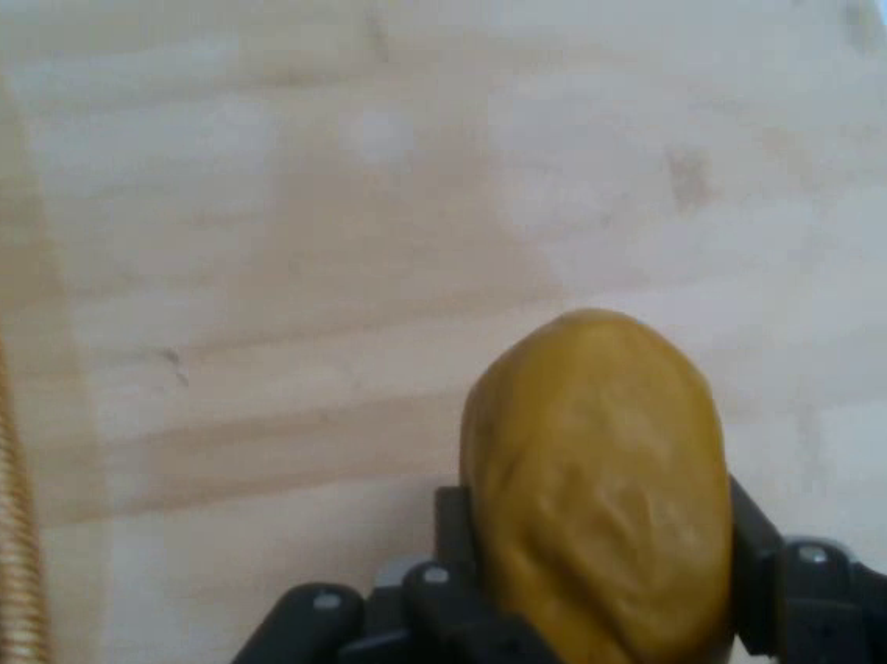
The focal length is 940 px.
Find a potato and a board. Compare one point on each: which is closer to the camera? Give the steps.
Potato: pixel (600, 490), depth ~ 15.2 cm
Board: pixel (382, 234), depth ~ 31.2 cm
Compare the depths: 15.2 < 31.2
Closer: potato
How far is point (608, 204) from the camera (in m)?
0.315
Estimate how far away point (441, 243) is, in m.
0.311
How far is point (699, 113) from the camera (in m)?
0.327
